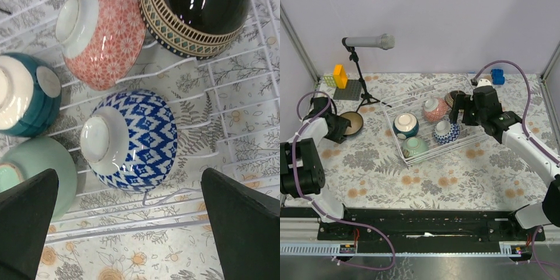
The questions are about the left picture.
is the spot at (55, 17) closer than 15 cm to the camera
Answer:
nope
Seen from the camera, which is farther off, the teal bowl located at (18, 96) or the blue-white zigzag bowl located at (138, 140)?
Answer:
the teal bowl
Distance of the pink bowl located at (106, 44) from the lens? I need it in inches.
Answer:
9.5 in
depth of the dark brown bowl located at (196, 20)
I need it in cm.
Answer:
22.1 cm
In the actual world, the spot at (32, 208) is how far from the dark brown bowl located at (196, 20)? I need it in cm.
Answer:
19.9 cm
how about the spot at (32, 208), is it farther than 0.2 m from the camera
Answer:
nope
